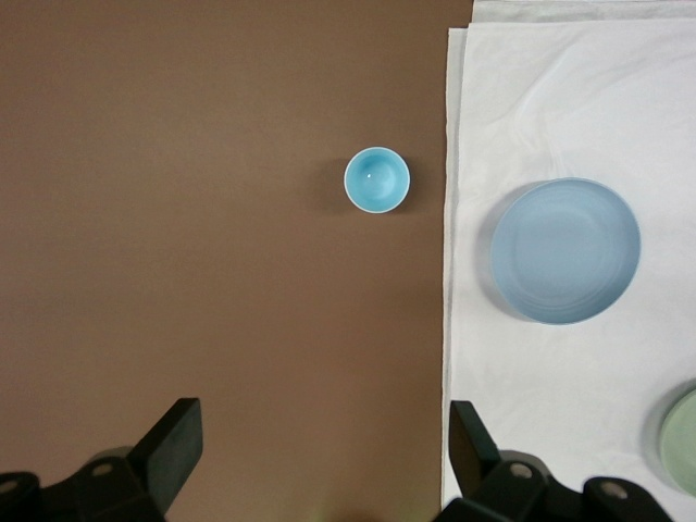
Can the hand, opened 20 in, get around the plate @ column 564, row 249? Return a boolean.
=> True
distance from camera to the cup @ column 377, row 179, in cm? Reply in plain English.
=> The cup @ column 377, row 179 lies at roughly 57.1 cm from the camera.
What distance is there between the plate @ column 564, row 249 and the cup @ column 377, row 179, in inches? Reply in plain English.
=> The Euclidean distance from the plate @ column 564, row 249 to the cup @ column 377, row 179 measures 10.8 in.
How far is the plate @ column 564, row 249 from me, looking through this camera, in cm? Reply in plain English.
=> The plate @ column 564, row 249 is at a depth of 57.9 cm.
